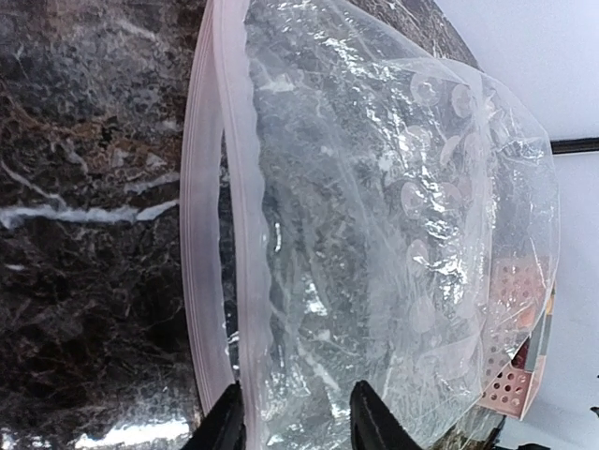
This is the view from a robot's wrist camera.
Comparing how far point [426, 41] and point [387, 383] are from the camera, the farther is point [426, 41].
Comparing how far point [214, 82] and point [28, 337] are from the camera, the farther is point [214, 82].
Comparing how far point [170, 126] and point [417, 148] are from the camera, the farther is point [417, 148].
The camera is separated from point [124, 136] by 96 millimeters.
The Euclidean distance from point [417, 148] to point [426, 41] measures 135 millimeters.
